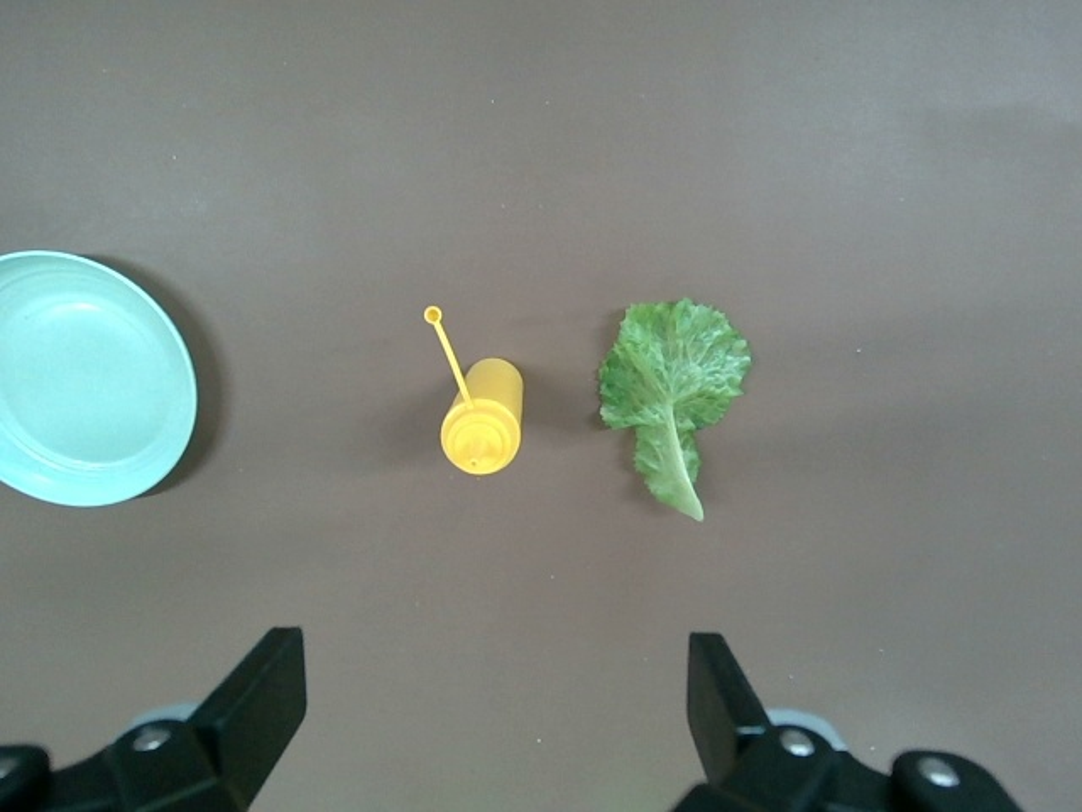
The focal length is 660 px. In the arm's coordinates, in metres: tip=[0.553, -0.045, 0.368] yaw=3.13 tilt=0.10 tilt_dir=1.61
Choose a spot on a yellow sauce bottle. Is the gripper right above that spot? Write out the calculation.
Yellow sauce bottle: at (484, 415)
Where the gripper would land: (520, 422)
Gap right in the picture ≈ -0.021 m
Gap up in the picture ≈ 0.009 m
Picture right, in the arm's axes = (cos(yaw), sin(yaw)) = (cos(3.13), sin(3.13)) = (-1.000, 0.012)
Picture up, in the arm's axes = (-sin(yaw), cos(yaw)) = (-0.012, -1.000)
Move = gap right × picture right + gap up × picture up = -0.021 × (-1.000, 0.012) + 0.009 × (-0.012, -1.000) = (0.021, -0.009) m
New position = tip + move = (0.553, -0.045) + (0.021, -0.009) = (0.574, -0.054) m
Distance to move = √(0.021² + (-0.009)²) = 0.023 m
Lined up (within 0.02 m)? 0.023 ≥ 0.02, so no
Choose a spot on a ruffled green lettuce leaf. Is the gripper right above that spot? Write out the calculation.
Ruffled green lettuce leaf: at (673, 383)
Where the gripper would land: (520, 422)
Gap right in the picture ≈ 0.116 m
Gap up in the picture ≈ 0.002 m
Picture right, in the arm's axes = (cos(yaw), sin(yaw)) = (cos(3.13), sin(3.13)) = (-1.000, 0.012)
Picture up, in the arm's axes = (-sin(yaw), cos(yaw)) = (-0.012, -1.000)
Move = gap right × picture right + gap up × picture up = 0.116 × (-1.000, 0.012) + 0.002 × (-0.012, -1.000) = (-0.116, -0.001) m
New position = tip + move = (0.553, -0.045) + (-0.116, -0.001) = (0.437, -0.046) m
Distance to move = √((-0.116)² + (-0.001)²) = 0.116 m
Lined up (within 0.02 m)? 0.116 ≥ 0.02, so no
